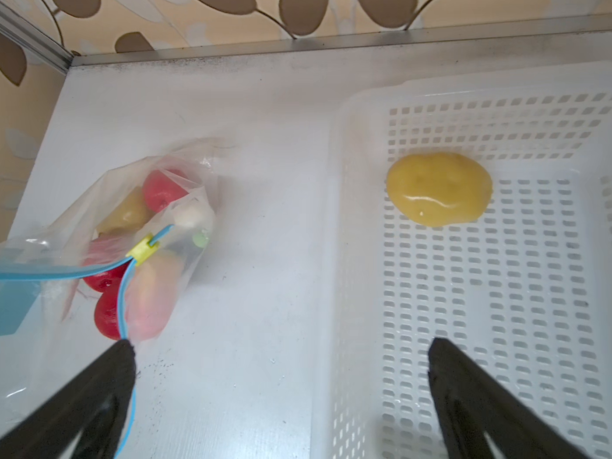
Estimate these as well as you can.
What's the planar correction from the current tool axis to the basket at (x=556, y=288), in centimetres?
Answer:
The in-plane displacement from the gripper axis to the basket at (x=556, y=288) amounts to 25.2 cm to the right and 10.9 cm down.
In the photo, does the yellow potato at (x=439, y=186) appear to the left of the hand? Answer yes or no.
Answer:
No
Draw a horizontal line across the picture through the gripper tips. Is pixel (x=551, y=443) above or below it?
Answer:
Pixel (x=551, y=443) appears below the gripper tips in the picture.
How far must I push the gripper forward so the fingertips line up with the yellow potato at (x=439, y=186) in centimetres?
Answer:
Something like 18.0 cm.
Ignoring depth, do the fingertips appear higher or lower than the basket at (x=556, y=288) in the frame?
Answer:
The fingertips are lower in the frame.
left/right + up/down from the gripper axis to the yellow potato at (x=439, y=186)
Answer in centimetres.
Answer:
It's 14.7 cm to the right and 3.2 cm down.
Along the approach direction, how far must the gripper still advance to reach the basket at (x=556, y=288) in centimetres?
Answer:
About 13.7 cm.
